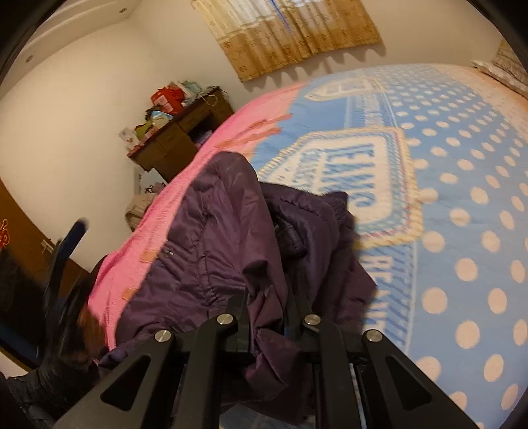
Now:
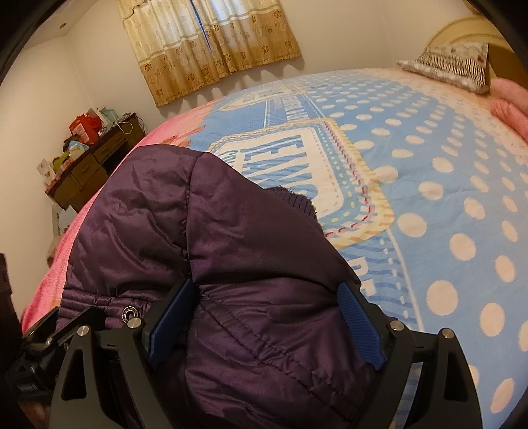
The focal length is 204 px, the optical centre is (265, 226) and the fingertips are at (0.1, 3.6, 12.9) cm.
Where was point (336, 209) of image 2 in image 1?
[384, 217]
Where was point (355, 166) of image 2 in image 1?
[407, 184]
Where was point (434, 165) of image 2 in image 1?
[471, 195]
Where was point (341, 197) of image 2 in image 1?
[390, 208]
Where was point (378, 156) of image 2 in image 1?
[428, 177]
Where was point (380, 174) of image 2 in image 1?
[424, 195]
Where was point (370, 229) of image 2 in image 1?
[402, 237]
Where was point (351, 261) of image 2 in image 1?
[382, 256]
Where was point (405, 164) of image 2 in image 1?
[447, 189]
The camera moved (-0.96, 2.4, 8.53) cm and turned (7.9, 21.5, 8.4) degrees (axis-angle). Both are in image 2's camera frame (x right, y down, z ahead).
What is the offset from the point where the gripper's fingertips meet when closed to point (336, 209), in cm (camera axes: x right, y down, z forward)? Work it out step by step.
Same point in image 1: (384, 217)
Lens distortion: too large to triangulate
Estimated depth ≈ 18.0 cm
Right of the camera ≈ 6.5 cm
Down from the camera ≈ -1.6 cm
Offset = (right, down, depth) − fingertips = (6.5, -1.6, 18.0) − (0.1, 3.6, 12.9) = (6.4, -5.2, 5.1) cm
Between the fingers? no
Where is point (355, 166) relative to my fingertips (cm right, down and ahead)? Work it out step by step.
Same point in image 1: (407, 184)
Lens distortion: too large to triangulate
Estimated depth ≈ 21.2 cm
Right of the camera ≈ 10.4 cm
Down from the camera ≈ -6.9 cm
Offset = (right, down, depth) − fingertips = (10.4, -6.9, 21.2) − (0.1, 3.6, 12.9) = (10.3, -10.5, 8.3) cm
Between the fingers? no
